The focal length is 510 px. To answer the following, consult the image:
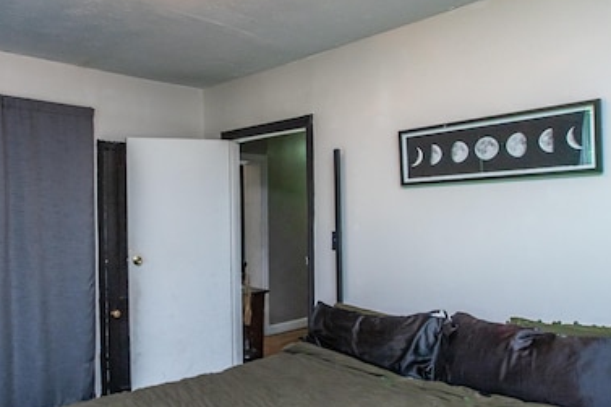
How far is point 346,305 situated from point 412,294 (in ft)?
1.26

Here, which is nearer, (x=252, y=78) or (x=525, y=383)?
(x=525, y=383)

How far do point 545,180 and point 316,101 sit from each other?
1.53 metres

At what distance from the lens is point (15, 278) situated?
3006 mm

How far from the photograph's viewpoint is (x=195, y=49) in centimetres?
330

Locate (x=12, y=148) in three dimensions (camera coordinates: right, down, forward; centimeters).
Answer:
(-188, -36, 305)

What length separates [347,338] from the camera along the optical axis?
2.60 meters

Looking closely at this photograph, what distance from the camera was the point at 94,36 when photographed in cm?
294

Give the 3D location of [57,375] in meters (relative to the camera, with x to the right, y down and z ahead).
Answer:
(-1.66, 1.15, 3.17)

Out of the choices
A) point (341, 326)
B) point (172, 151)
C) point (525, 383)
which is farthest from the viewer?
point (172, 151)

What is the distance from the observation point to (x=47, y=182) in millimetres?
3207

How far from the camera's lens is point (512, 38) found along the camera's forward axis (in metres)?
2.73

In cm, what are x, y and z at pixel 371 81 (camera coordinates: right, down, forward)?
(39, -74, 326)

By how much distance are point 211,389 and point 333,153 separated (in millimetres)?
1825

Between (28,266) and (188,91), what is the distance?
2.00 metres

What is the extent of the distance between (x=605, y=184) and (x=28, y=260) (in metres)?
3.17

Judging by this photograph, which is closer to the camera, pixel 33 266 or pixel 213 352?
pixel 33 266

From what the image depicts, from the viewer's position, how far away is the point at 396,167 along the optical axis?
3.15 m

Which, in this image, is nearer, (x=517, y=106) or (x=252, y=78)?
(x=517, y=106)

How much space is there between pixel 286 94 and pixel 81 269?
1914mm

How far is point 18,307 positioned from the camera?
3.01m

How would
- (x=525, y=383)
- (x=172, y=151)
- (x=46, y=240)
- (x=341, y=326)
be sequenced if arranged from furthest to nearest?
(x=172, y=151) → (x=46, y=240) → (x=341, y=326) → (x=525, y=383)

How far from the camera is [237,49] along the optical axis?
3.35 m
